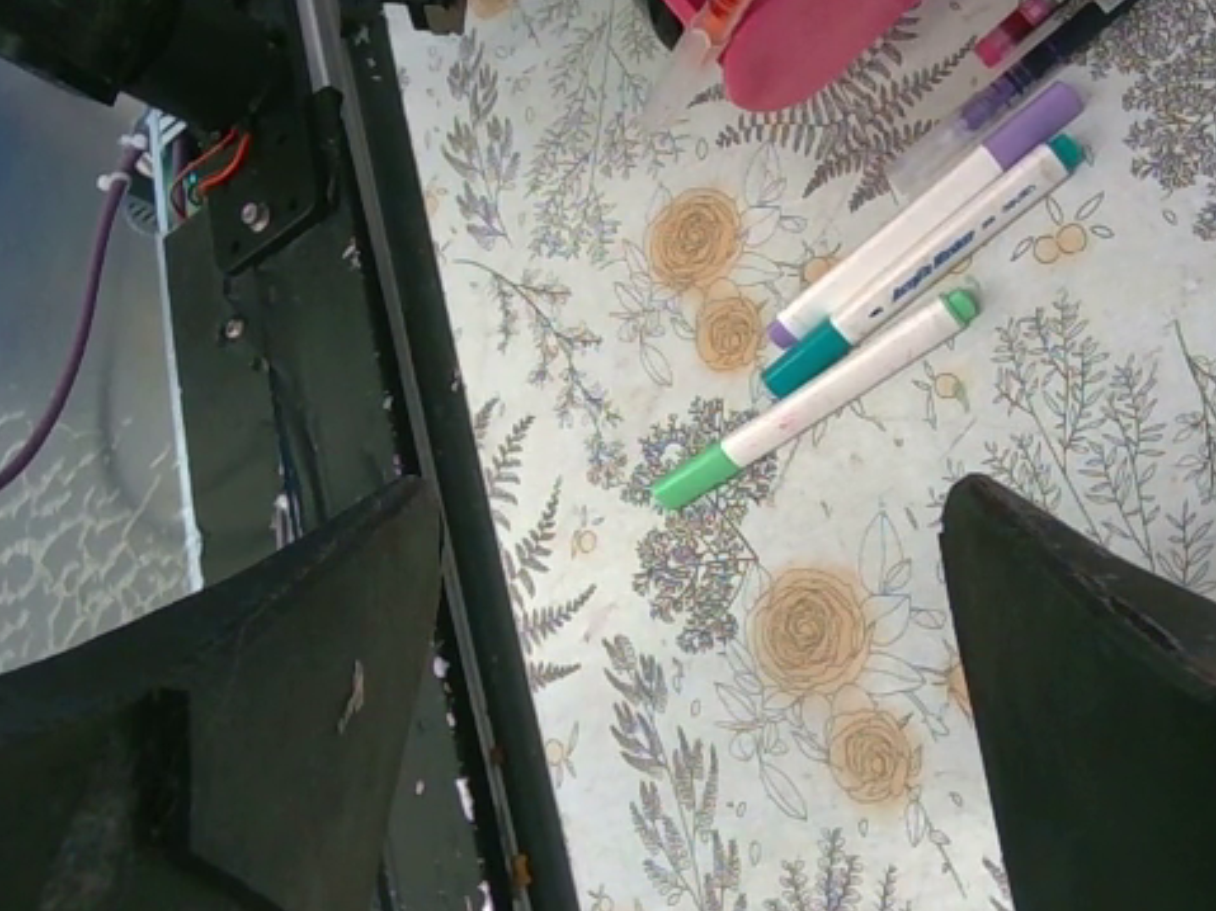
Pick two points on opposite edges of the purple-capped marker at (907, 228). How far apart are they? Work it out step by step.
True span: about 12.3 cm
Edges: (772, 340), (1073, 91)
Span in pixels = sqrt((1073 - 772)^2 + (340 - 91)^2) = 391 px
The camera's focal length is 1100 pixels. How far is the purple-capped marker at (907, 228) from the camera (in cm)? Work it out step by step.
Depth = focal length * true span / span in pixels = 1100 * 12.3 / 391 = 34.6 cm
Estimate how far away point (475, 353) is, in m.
0.444
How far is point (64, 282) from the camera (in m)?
0.604
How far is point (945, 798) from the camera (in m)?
0.315
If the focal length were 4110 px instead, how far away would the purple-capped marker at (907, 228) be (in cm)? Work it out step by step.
Depth = focal length * true span / span in pixels = 4110 * 12.3 / 391 = 129.3 cm
